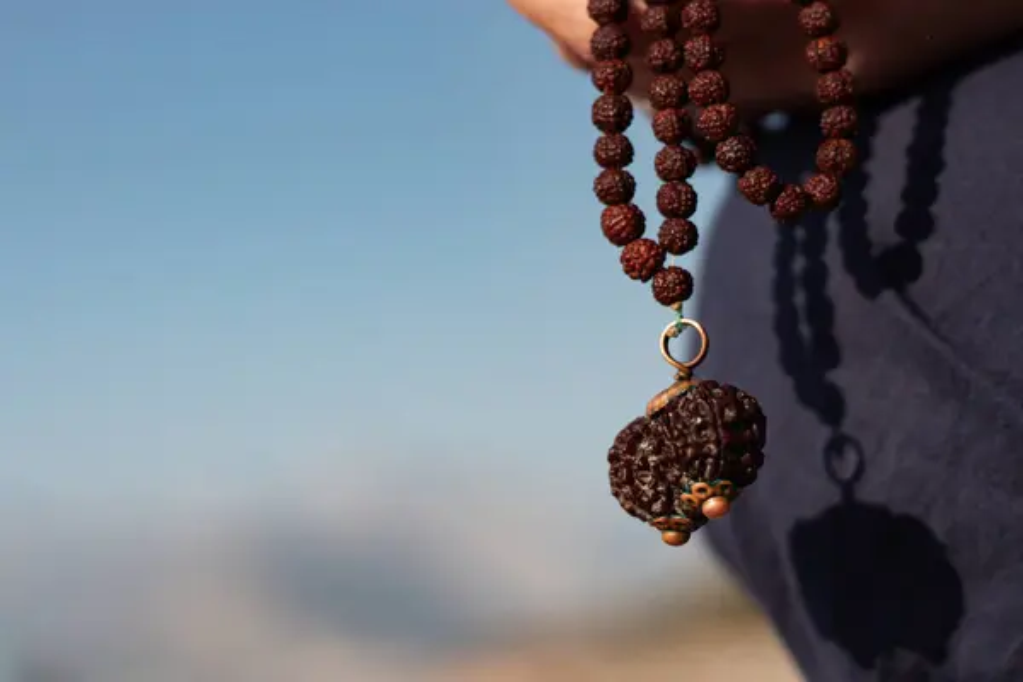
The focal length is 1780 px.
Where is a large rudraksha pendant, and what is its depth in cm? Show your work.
Location: (687, 456)
Endpoints: (633, 515), (745, 393)
Apparent size = sqrt((745 - 633)**2 + (515 - 393)**2) = 166 px
Physical size ~ 3.3 cm
Depth = focal length * physical size / apparent size = 1780 * 3.3 / 166 = 35.4 cm
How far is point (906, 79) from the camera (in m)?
0.366
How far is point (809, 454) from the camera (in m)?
0.381
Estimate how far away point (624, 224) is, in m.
0.362
